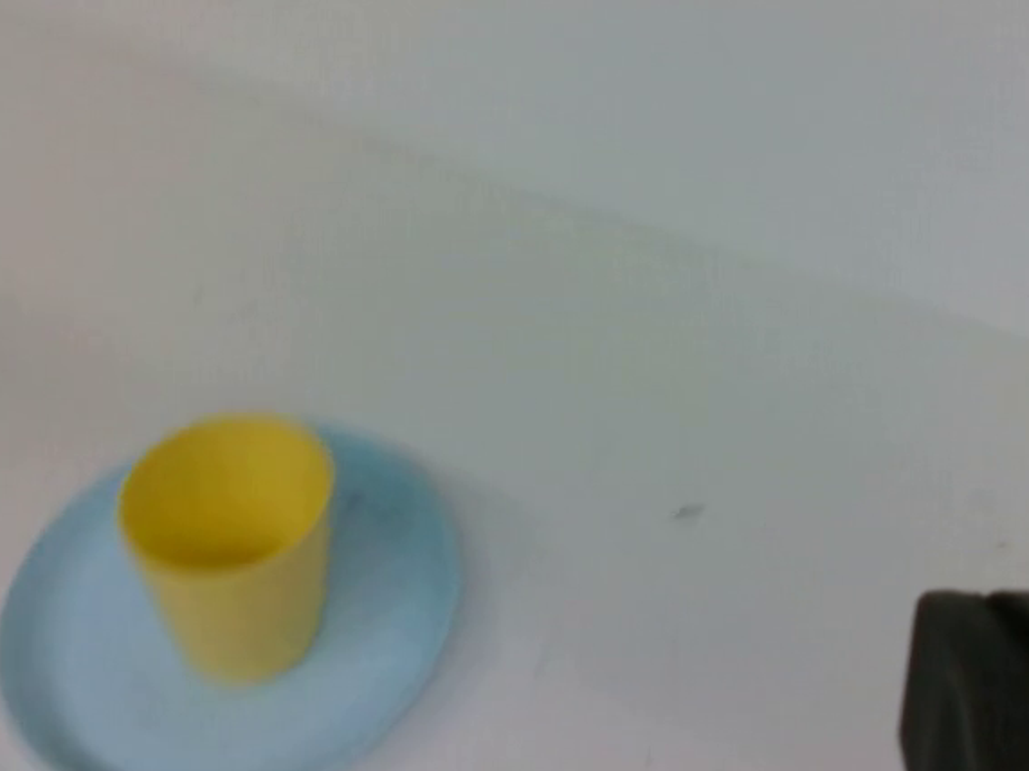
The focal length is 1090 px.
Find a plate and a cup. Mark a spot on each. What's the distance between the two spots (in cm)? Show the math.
Plate: at (105, 701), depth ≈ 43.5 cm
Cup: at (226, 503), depth ≈ 46.3 cm
Gap in the image plane ≈ 8.5 cm
Depth gap = 46.3 − 43.5 = 2.8 cm
Total distance = √(gap in the image plane² + depth gap²) = √(8.5² + 2.8²) = 8.9 cm
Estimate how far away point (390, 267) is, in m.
0.621
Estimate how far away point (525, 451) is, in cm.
54.0
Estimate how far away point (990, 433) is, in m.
0.571
